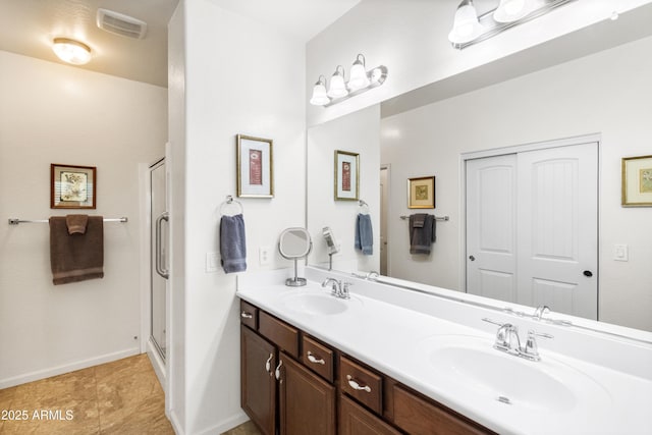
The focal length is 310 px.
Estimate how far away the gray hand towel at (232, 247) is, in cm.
184.9
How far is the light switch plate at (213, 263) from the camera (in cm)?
187.3
